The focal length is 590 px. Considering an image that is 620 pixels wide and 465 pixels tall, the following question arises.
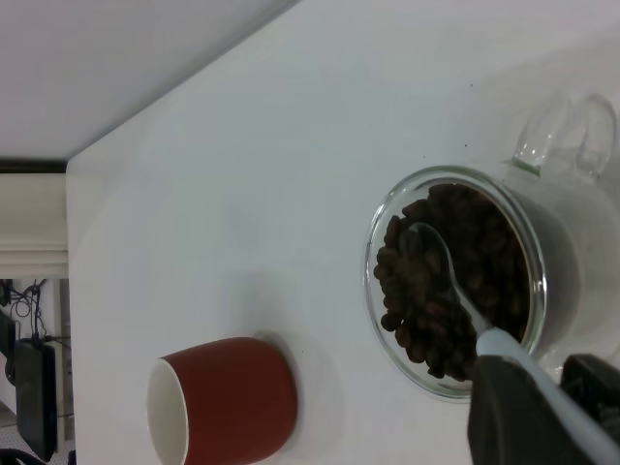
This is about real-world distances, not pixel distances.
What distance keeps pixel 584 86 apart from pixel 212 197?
1.145 feet

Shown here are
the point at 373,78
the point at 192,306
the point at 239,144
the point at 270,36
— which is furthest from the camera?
the point at 192,306

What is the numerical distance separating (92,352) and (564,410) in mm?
831

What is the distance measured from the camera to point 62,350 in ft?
4.35

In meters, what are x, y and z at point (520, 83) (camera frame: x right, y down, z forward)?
(0.101, -0.072, 0.278)

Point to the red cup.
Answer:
(226, 399)

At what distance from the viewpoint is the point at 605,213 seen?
247 mm

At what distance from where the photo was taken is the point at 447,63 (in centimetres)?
31.4

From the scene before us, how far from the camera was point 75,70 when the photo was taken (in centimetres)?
57.6

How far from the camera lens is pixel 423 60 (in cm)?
32.6

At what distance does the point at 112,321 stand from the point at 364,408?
1.627 feet

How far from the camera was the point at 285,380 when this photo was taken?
43.1 cm

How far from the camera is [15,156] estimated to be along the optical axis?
2.938 feet

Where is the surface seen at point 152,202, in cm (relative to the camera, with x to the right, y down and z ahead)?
(-16.9, -3.8, 65.5)

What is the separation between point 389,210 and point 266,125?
239 millimetres

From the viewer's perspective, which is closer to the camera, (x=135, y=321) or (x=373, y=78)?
(x=373, y=78)

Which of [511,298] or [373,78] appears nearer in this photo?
[511,298]

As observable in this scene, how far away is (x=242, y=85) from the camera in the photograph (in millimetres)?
487
